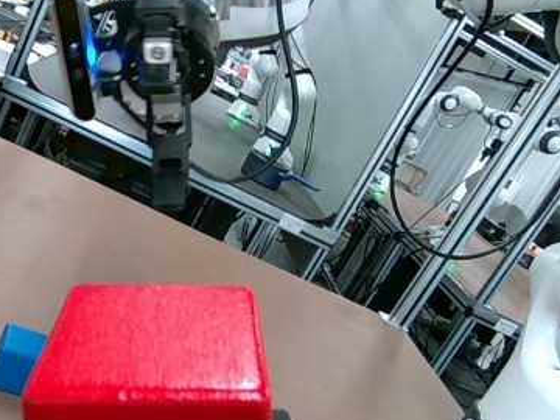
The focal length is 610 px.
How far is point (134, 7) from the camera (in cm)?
52.0
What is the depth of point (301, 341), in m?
1.124
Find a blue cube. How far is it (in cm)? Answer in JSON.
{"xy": [16, 360], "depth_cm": 61.5}
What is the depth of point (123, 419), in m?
0.113
